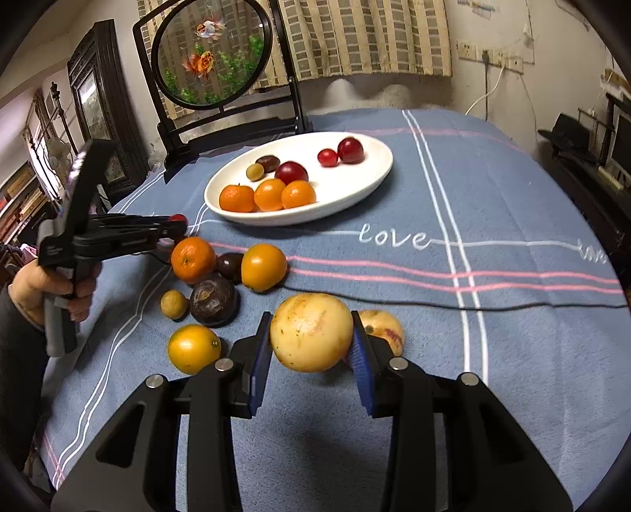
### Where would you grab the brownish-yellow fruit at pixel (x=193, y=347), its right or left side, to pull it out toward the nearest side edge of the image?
left

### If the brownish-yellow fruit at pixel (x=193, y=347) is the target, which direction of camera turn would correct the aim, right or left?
left

